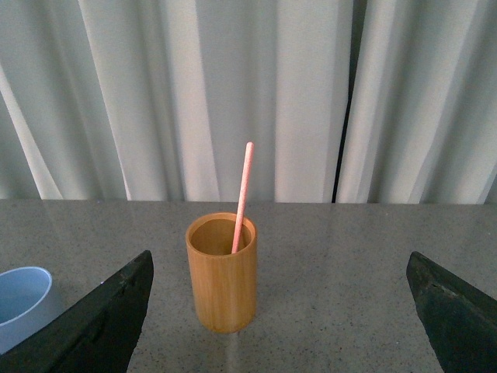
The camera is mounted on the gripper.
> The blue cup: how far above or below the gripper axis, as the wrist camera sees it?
Around 21 cm down, I think.
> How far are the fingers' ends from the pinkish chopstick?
Around 27 cm to the pinkish chopstick.
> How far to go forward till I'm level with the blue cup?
16 cm ahead.
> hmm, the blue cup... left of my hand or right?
Easy: left.
